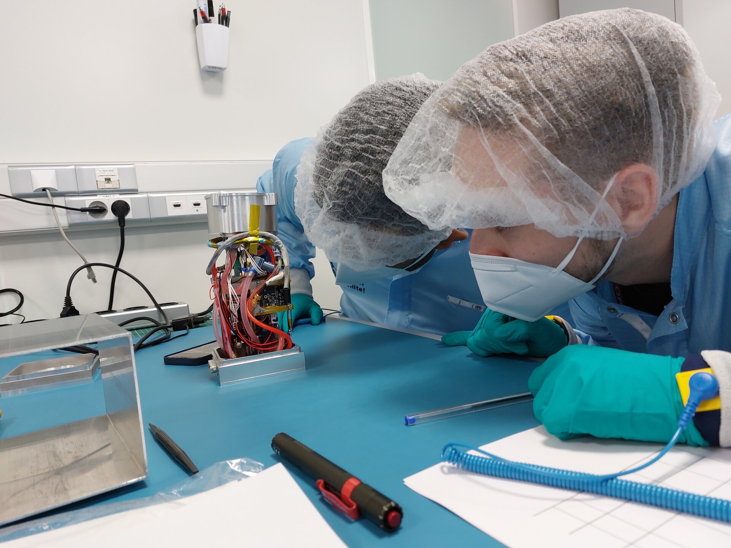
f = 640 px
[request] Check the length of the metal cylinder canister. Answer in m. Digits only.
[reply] 0.07
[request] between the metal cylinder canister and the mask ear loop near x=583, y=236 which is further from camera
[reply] metal cylinder canister
